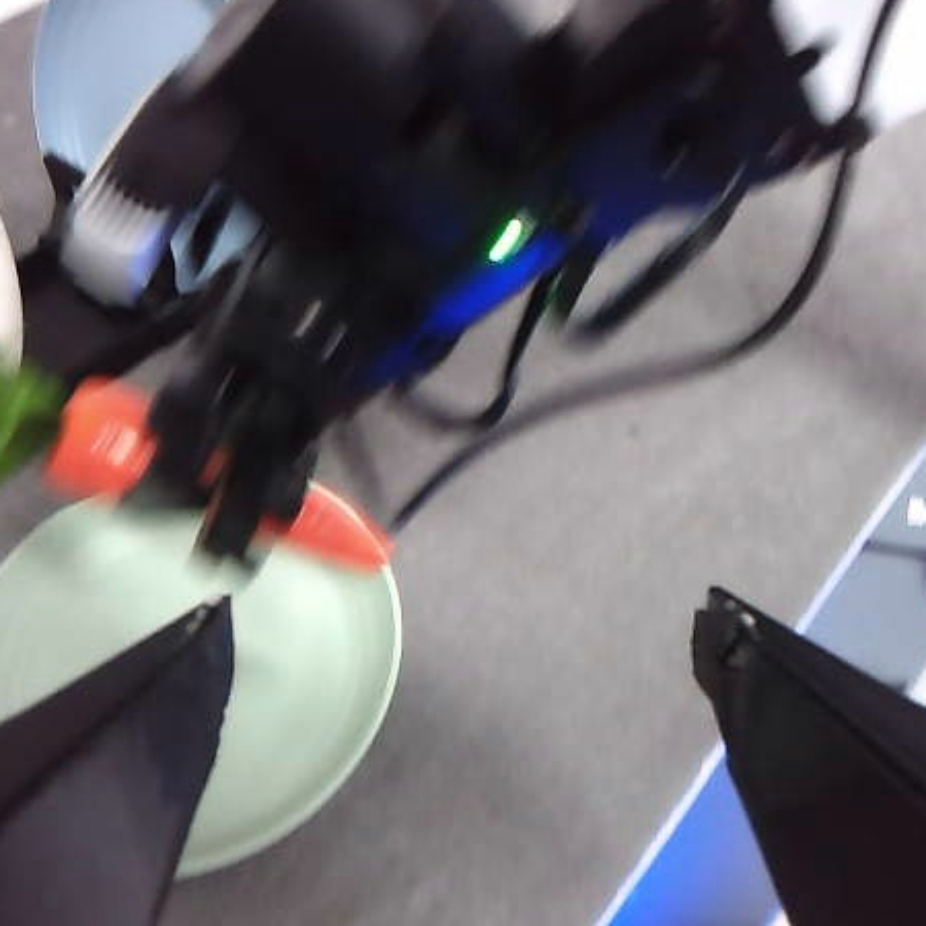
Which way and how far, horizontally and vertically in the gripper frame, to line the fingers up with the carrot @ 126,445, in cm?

left 10.9 centimeters, down 3.6 centimeters

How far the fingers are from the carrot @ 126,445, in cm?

approximately 19.9 centimeters

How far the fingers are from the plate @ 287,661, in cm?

approximately 33.6 centimeters

